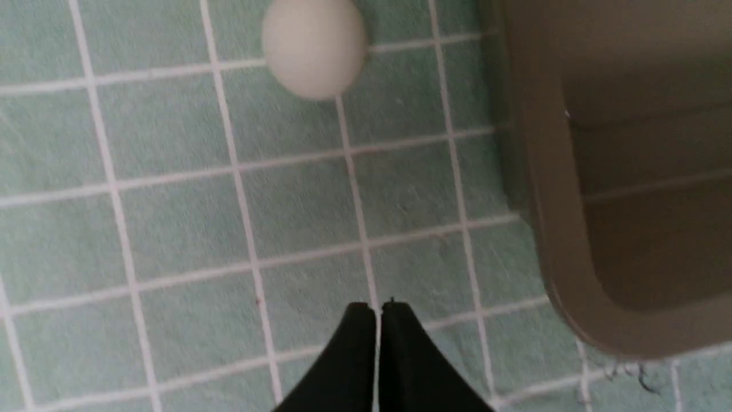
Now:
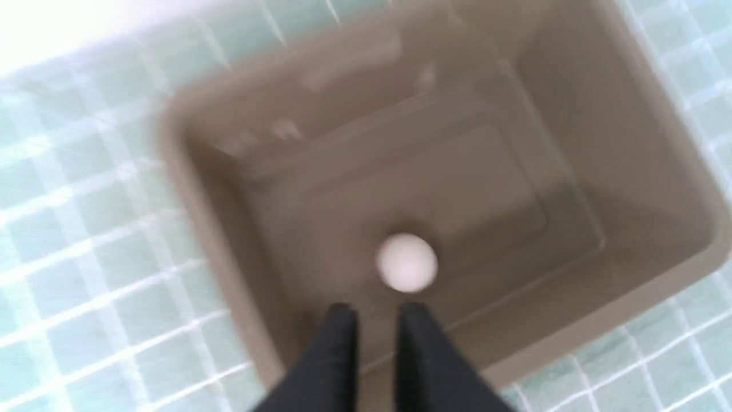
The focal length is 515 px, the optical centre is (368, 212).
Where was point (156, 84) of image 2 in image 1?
out of view
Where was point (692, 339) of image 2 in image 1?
out of view
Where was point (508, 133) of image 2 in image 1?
out of view
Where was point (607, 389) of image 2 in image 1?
out of view
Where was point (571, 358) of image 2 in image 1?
out of view
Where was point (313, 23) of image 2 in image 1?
out of view
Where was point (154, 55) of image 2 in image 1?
out of view
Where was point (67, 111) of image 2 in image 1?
out of view
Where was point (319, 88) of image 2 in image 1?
out of view
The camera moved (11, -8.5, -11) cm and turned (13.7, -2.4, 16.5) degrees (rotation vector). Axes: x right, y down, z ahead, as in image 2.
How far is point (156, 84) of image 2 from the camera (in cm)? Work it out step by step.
Same point in image 1: out of view, so can't triangulate
Estimated depth: about 36.8 cm
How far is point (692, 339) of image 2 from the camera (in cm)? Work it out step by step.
Same point in image 1: out of view, so can't triangulate
Estimated depth: about 39.8 cm
